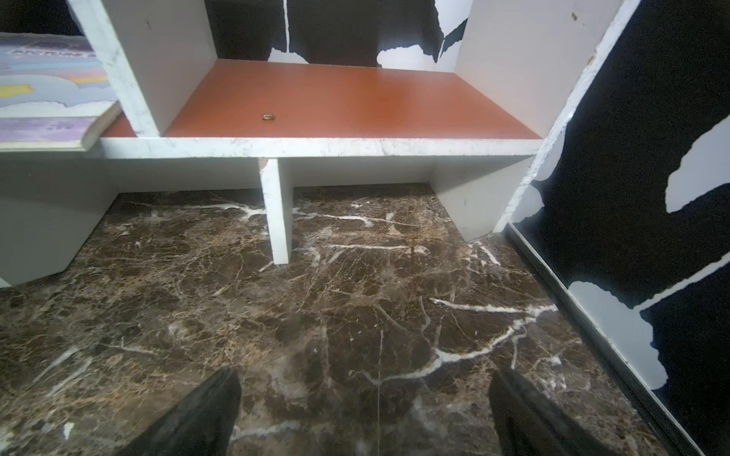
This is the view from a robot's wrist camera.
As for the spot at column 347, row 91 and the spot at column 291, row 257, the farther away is the spot at column 291, row 257.
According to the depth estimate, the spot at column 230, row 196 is 29.3 cm from the camera.
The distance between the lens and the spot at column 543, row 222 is 34.7 cm.
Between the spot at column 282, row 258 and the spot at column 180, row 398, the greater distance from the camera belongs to the spot at column 282, row 258.
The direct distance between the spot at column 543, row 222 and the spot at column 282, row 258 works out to 34.1 cm.
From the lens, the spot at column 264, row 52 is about 33.3 cm away.
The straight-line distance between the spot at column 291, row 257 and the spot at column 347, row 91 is 14.4 cm.
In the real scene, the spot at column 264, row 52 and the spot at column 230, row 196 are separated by 18.7 cm, point to point.
